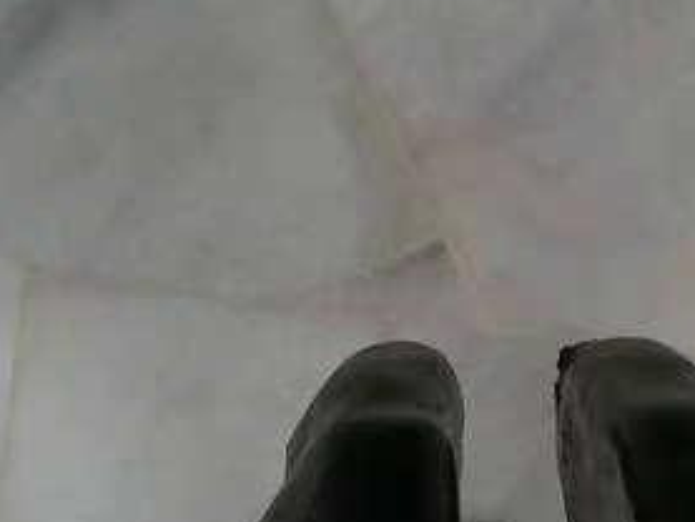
**Can you tell how far the point at (96,58) is from the camera?
A) 19.4 cm B) 37.3 cm C) 71.6 cm**
C

**distance from camera to the point at (114,194)?
A) 70.3 cm B) 39.6 cm C) 222.4 cm D) 125.1 cm**
A

**distance the point at (86,432) and the point at (495,26)
A) 37.8 cm B) 20.2 cm**
A

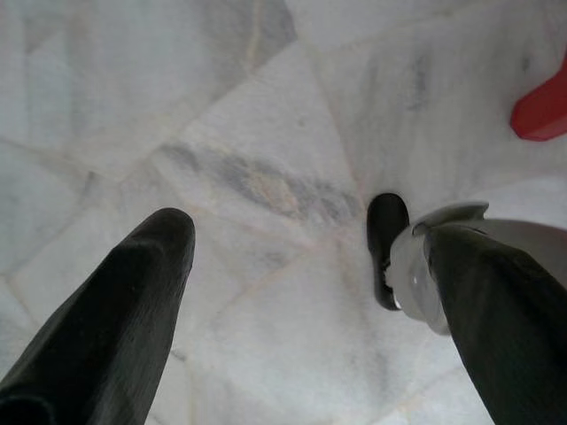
**Can you tell how far the point at (454,155) is from the camera?
A) 36.8 cm B) 59.9 cm**
B

**distance from camera to the point at (30,320)?
A) 32.4 cm B) 154.0 cm C) 335.8 cm D) 70.6 cm**
D

**distance the point at (469,76) and the point at (230,411)
A) 71.2 cm B) 147.3 cm C) 34.4 cm**
A

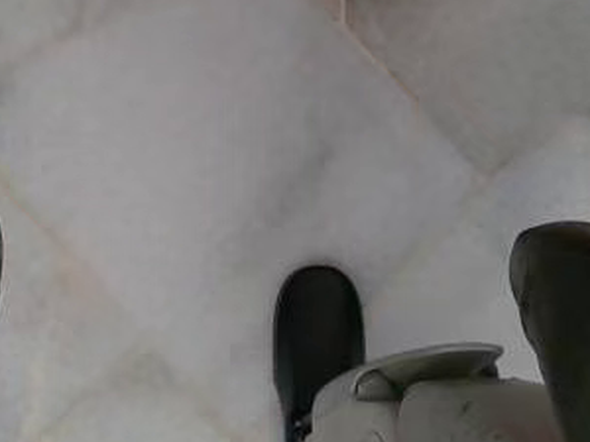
**Can you tell how far the point at (303,61) is from the camera?
A) 64.1 cm B) 38.6 cm**
A

**distance from camera to the point at (581,295)?
A) 15.8 cm B) 46.4 cm C) 9.2 cm D) 27.1 cm**
C

**distance the point at (488,130) and the point at (117,209)
A) 20.6 cm B) 9.7 cm C) 30.0 cm D) 14.2 cm**
C

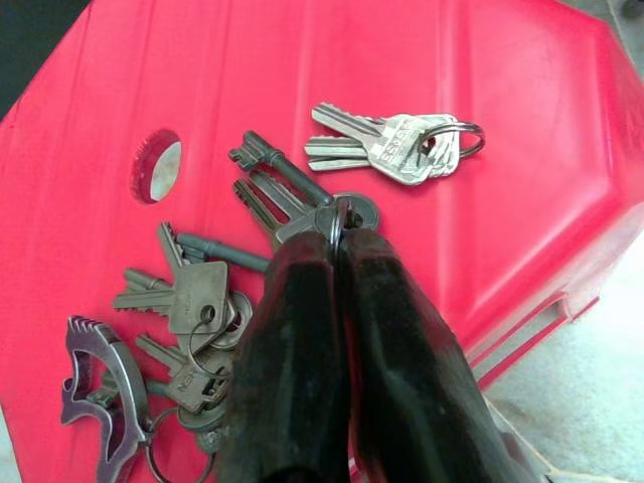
**Can you tell how far the point at (157,102) is from the camera?
A) 11.1 cm B) 18.0 cm**
B

**distance from camera to the point at (67,451)?
A) 16.0 cm B) 8.5 cm**
A

**distance the point at (357,94) and the point at (77,246)
A) 23.9 cm B) 14.2 cm**
B

